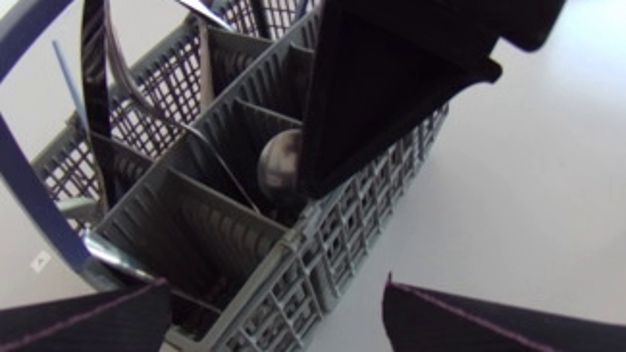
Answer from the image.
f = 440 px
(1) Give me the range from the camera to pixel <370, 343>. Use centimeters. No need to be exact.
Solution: 24 centimeters.
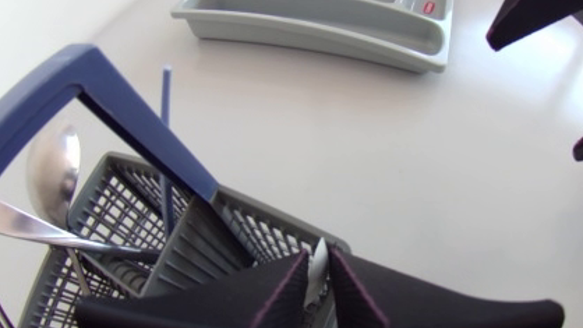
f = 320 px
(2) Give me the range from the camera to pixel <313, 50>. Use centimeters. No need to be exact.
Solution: 37 centimeters.
